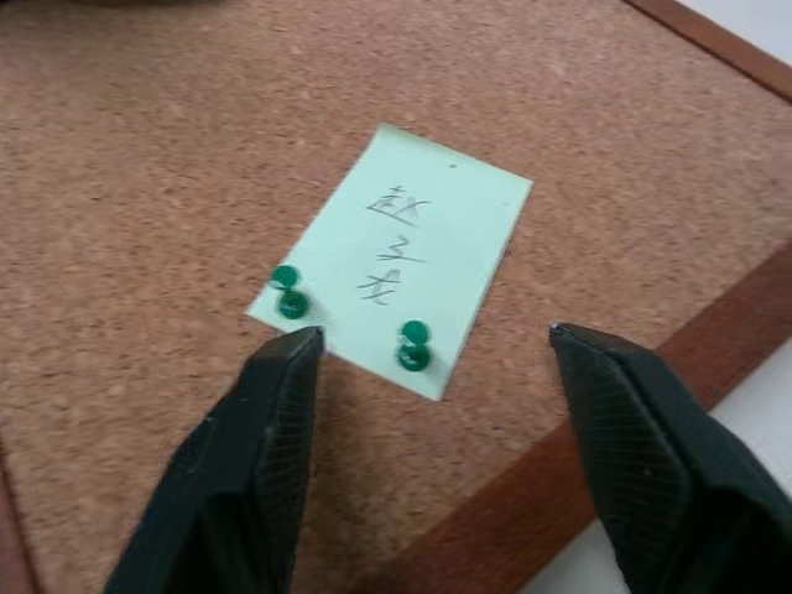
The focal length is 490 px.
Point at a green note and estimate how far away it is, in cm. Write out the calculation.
Pixel: (404, 254)
Opposite edges: (317, 215), (487, 293)
Size in pixels = sqrt((487 - 317)^2 + (293 - 215)^2) = 187 px
Physical size: about 5.1 cm
Depth = focal length * physical size / size in pixels = 490 * 5.1 / 187 = 13.4 cm
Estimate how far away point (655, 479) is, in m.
0.067
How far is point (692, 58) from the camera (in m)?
0.193
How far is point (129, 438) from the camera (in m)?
0.102
